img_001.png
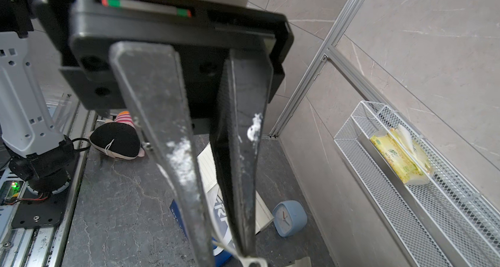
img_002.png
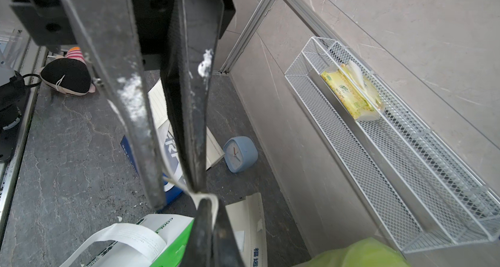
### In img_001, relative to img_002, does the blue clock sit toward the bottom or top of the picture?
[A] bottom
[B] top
[A]

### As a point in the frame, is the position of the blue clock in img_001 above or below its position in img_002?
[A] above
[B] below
[B]

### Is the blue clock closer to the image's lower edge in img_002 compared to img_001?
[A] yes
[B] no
[B]

